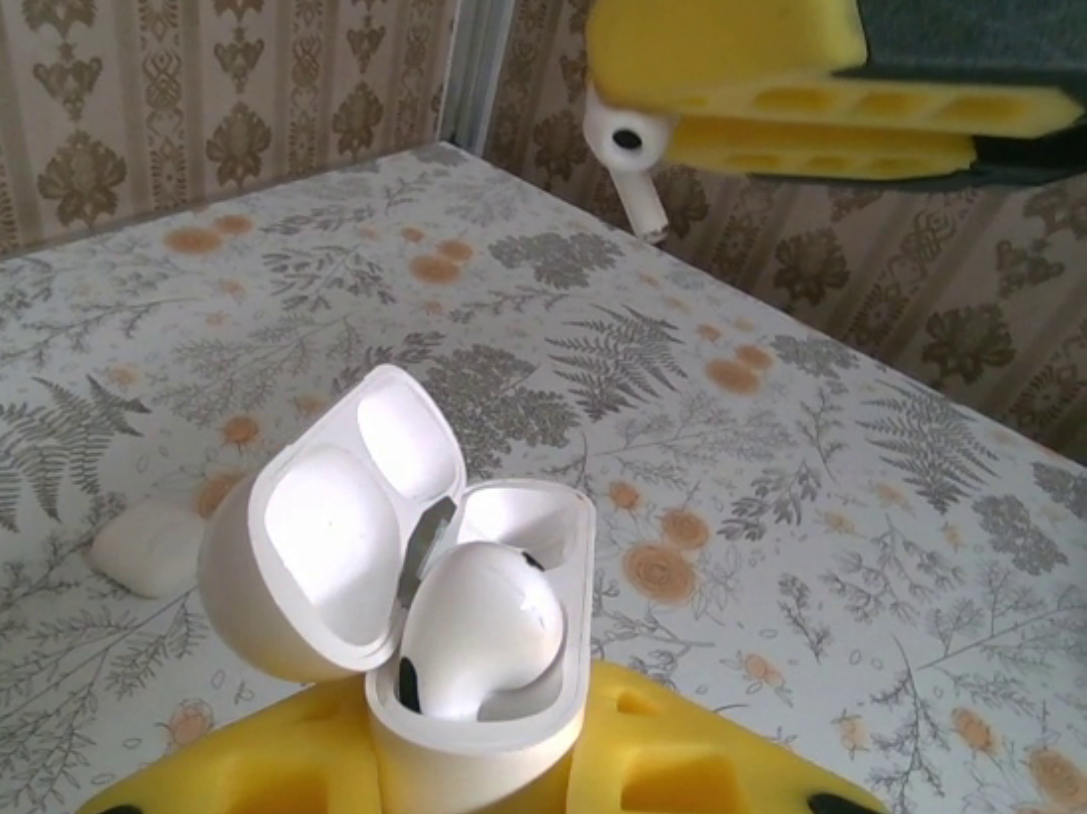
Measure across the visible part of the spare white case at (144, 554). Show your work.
Real size ≈ 4.5 cm
Opposite edges: (136, 593), (157, 498)
Size in pixels = √((157 - 136)² + (593 - 498)²) = 97 px
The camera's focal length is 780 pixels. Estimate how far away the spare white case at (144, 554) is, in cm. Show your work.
Depth = focal length · real size / size in pixels = 780 · 4.5 / 97 = 36.2 cm
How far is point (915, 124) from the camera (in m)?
0.10
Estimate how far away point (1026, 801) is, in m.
0.35
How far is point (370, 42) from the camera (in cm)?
71.3
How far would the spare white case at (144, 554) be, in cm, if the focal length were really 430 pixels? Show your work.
Depth = focal length · real size / size in pixels = 430 · 4.5 / 97 = 19.9 cm
